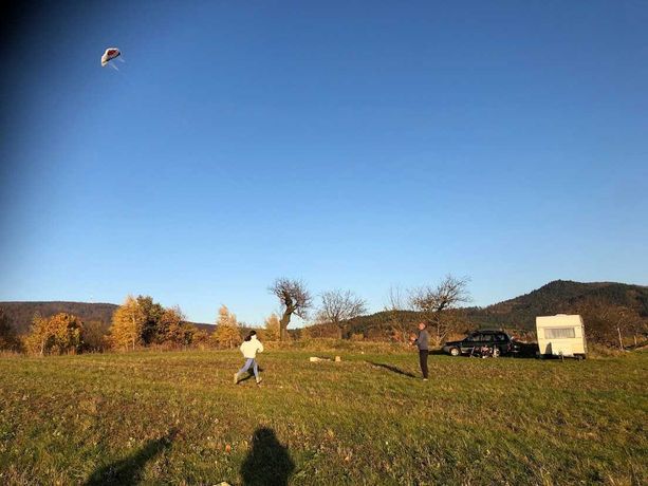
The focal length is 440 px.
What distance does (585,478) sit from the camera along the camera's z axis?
19.4 feet

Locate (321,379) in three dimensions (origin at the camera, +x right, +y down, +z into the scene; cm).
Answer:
(-8, 524, 1680)

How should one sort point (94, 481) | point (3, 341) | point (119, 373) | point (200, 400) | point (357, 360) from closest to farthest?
point (94, 481), point (200, 400), point (119, 373), point (357, 360), point (3, 341)

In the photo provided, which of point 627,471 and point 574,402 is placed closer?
point 627,471

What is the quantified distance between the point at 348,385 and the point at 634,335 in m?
59.1

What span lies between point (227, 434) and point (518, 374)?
15060 mm

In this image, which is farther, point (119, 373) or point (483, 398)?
point (119, 373)

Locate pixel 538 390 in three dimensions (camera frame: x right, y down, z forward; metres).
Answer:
(6.87, 4.72, 14.03)

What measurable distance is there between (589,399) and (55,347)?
7251 cm

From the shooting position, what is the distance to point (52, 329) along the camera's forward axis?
240ft

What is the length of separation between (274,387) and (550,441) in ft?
30.1

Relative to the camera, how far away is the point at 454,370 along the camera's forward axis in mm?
20984

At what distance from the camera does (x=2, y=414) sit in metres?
9.35

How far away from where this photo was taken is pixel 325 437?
7.88 meters

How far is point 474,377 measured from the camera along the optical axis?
17766 millimetres

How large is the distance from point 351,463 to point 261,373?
45.4ft

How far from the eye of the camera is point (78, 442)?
7.37 metres

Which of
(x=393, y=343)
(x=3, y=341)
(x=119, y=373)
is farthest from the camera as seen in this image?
(x=3, y=341)

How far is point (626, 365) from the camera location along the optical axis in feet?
80.6

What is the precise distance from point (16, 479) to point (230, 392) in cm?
796

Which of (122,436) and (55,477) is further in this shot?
(122,436)

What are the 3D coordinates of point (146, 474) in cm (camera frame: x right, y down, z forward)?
(-242, 316, 596)

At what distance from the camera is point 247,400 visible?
11.9m
